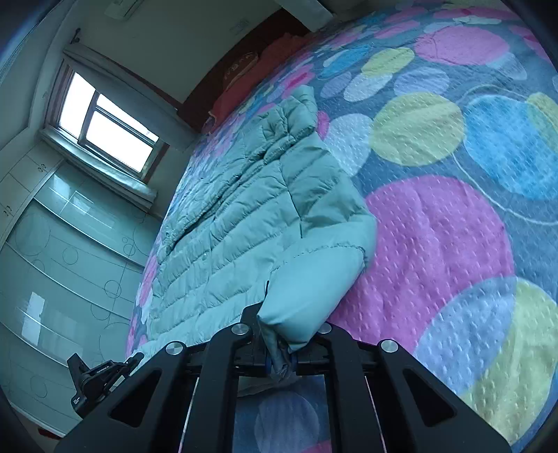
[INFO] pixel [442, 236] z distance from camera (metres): 0.107
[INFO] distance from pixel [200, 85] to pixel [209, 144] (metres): 0.913
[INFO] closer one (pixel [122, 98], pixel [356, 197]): pixel [356, 197]
